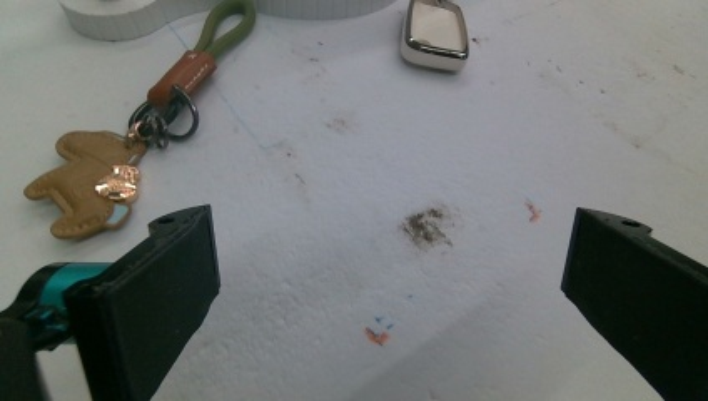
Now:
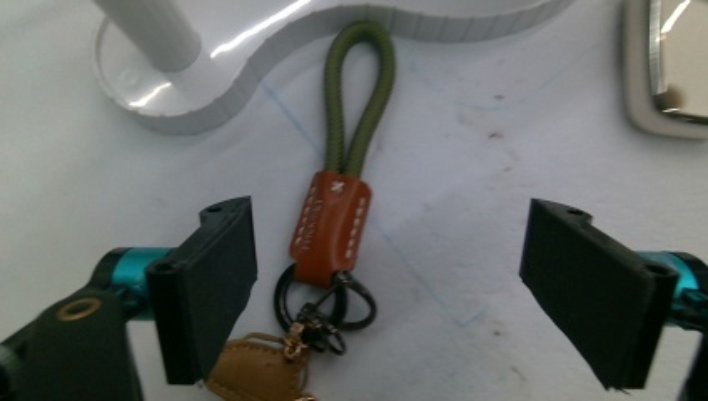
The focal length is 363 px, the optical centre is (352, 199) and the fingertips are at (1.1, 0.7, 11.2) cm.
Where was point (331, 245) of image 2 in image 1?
[176, 77]
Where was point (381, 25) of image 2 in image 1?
[249, 1]
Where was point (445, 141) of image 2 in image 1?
[279, 59]
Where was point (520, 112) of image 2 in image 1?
[332, 52]
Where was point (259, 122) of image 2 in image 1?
[159, 40]
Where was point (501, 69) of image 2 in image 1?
[325, 33]
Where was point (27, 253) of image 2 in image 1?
out of view
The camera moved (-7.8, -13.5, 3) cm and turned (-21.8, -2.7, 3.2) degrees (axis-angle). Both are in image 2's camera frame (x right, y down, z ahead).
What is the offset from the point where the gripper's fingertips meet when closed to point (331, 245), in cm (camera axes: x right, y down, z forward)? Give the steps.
Same point in image 1: (176, 77)
Lens distortion: small
With the camera's turn undone = (176, 77) rotated by (21.8, 2.7, -3.2) degrees = (147, -90)
Disparity in y = -90 − 245 = -335 px
Pixels from centre = -90 − 199 = -289 px
Depth = (focal length × move down − pixels from centre × move ahead) / disparity = (363 × (-13.5) − (-289) × 3) / (-335) = (-4900.5 − (-867)) / (-335) = -4033.5 / (-335) = 12.0 cm
Right of the camera = (x − centre x) × depth / focal length = (331 − 352) × 12.0 / 363 = -0.7 cm
Down from the camera = (y − centre y) × depth / focal length = (245 − 199) × 12.0 / 363 = 1.5 cm
Offset = (right, down, depth) − fingertips = (-0.7, 1.5, 12.0) − (1.1, 0.7, 11.2) = (-1.8, 0.8, 0.8) cm
Between the fingers? maybe
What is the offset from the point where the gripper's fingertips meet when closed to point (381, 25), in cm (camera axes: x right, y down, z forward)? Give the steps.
Same point in image 1: (249, 1)
Lens distortion: small
With the camera's turn undone = (249, 1) rotated by (21.8, 2.7, -3.2) degrees = (214, -224)
Disparity in y = -224 − 25 = -249 px
Pixels from centre = -224 − 199 = -423 px
Depth = (focal length × move down − pixels from centre × move ahead) / disparity = (363 × (-13.5) − (-423) × 3) / (-249) = (-4900.5 − (-1269)) / (-249) = -3631.5 / (-249) = 14.6 cm
Right of the camera = (x − centre x) × depth / focal length = (381 − 352) × 14.6 / 363 = 1.2 cm
Down from the camera = (y − centre y) × depth / focal length = (25 − 199) × 14.6 / 363 = -7.0 cm
Offset = (right, down, depth) − fingertips = (1.2, -7.0, 14.6) − (1.1, 0.7, 11.2) = (0.1, -7.7, 3.4) cm
Between the fingers? no
